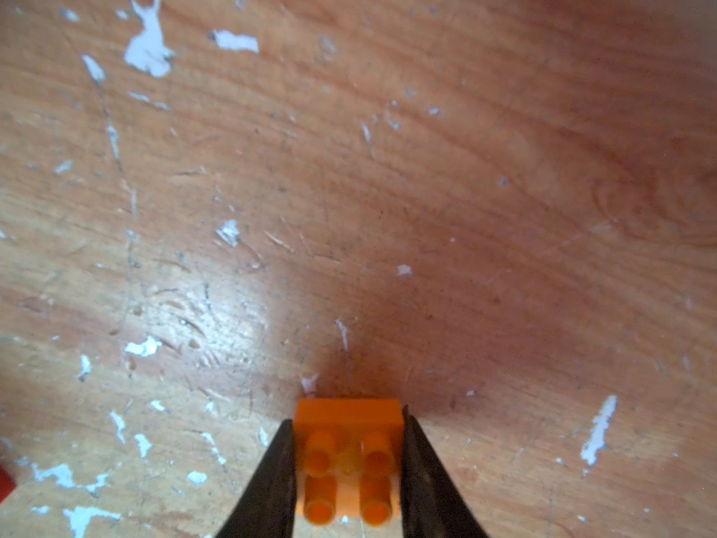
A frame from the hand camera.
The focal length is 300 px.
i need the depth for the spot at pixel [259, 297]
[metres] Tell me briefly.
The z-distance from the camera to the spot at pixel [259, 297] is 0.089 m.
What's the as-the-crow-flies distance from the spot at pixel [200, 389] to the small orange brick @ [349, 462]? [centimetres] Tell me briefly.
Going straight from the spot at pixel [200, 389] to the small orange brick @ [349, 462] covers 5.2 cm.
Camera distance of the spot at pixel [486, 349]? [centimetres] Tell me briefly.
The spot at pixel [486, 349] is at a depth of 9.9 cm.
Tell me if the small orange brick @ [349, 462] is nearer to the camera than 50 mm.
no
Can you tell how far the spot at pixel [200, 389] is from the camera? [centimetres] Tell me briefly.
The range from the camera to the spot at pixel [200, 389] is 9.7 cm.
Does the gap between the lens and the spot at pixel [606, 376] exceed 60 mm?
yes
